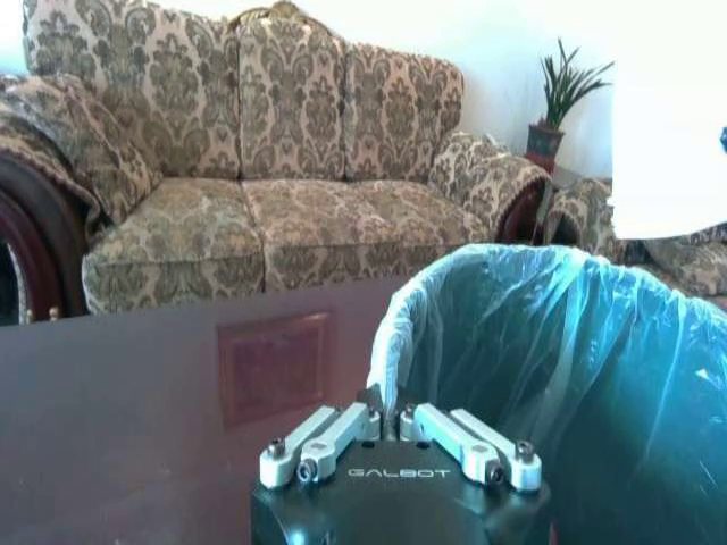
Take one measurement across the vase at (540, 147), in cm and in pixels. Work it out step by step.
Actual size ≈ 21.2 cm
Edges: (528, 144), (557, 153)
Size in the image = √((557 − 528)² + (153 − 144)²) = 30 px
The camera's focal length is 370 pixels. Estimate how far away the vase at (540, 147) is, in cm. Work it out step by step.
Distance = focal length × actual size ÷ size in the image = 370 × 21.2 ÷ 30 = 261.5 cm
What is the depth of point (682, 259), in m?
1.558
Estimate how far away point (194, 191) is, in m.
1.470
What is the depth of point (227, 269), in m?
1.231
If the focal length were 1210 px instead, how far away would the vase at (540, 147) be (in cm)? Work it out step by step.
Distance = focal length × actual size ÷ size in the image = 1210 × 21.2 ÷ 30 = 855.1 cm
